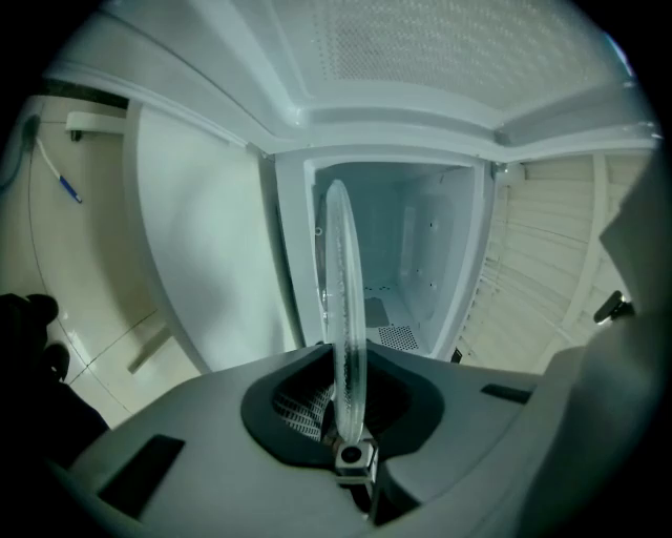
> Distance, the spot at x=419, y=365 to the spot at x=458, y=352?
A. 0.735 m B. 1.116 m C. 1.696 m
C
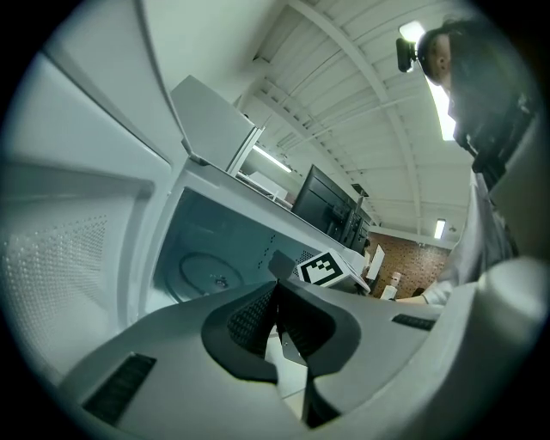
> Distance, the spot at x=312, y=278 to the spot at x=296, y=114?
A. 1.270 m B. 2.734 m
B
